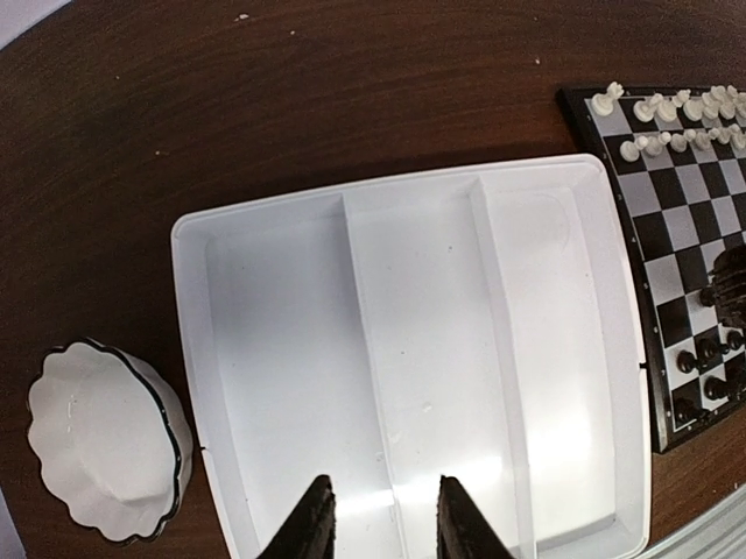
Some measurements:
Forward distance along the gripper's axis, fingertips to the white divided tray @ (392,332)? 14.4 cm
How far must I translate sideways so my jaws align with the white divided tray? 0.3 cm right
